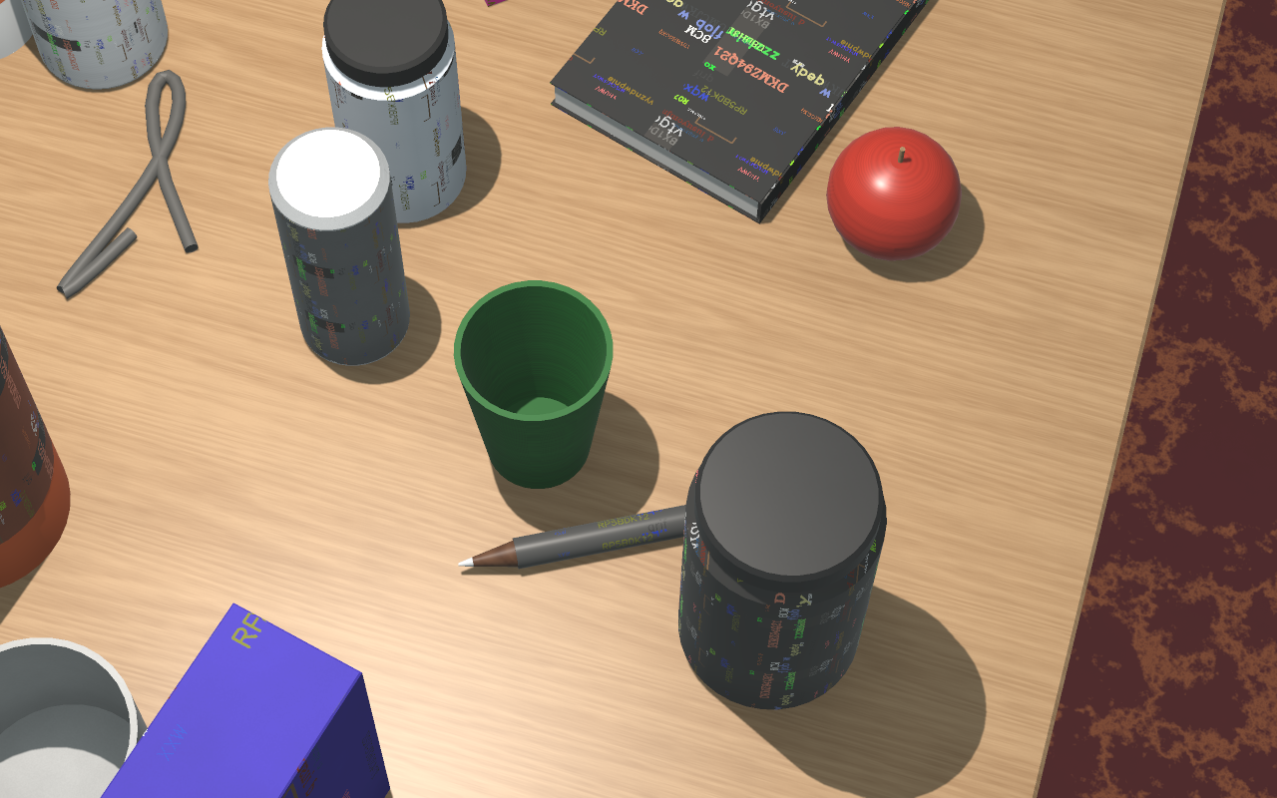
I'd like the distance from the camera to the jar at pixel (400, 95). Answer in cm. -> ~112.9 cm
Distance between the cup at pixel (535, 373) and the jar at pixel (400, 95) please
Answer in cm. -> ~14.4 cm
Compute the depth of the marker at pixel (585, 540) in camera coordinates. Answer in cm. -> ~114.1 cm
Range to the surface at (1087, 261), in cm? -> ~122.7 cm
